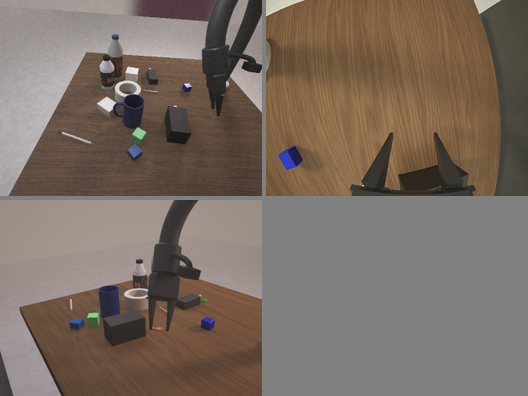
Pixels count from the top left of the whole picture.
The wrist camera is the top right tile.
Is the gripper lined up with the block at (426, 179) to within 0.04 m? no
How far forward is the block at (426, 179), measured from the fingertips along where the gripper points? (in metres) about 0.011 m
